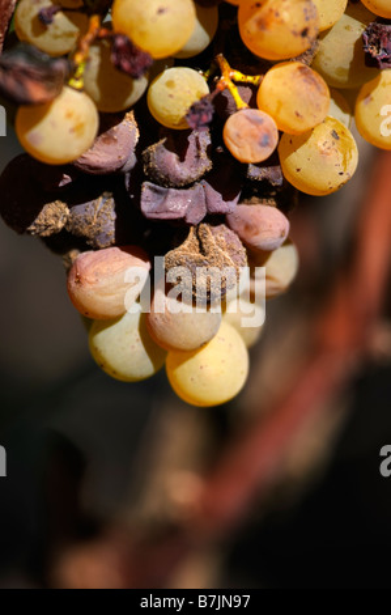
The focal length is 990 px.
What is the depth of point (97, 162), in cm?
16.6
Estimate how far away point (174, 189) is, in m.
0.171
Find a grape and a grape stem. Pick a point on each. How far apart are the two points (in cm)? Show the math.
Grape: pixel (209, 369), depth ≈ 19.3 cm
Grape stem: pixel (85, 50), depth ≈ 15.1 cm
Difference in the image plane ≈ 5.5 cm
Depth difference = 19.3 - 15.1 = 4.2 cm
Total distance = √(difference in the image plane² + depth difference²) = √(5.5² + 4.2²) = 6.9 cm
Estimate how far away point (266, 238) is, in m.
0.181
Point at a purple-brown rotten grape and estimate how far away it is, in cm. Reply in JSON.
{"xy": [250, 135], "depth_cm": 16.1}
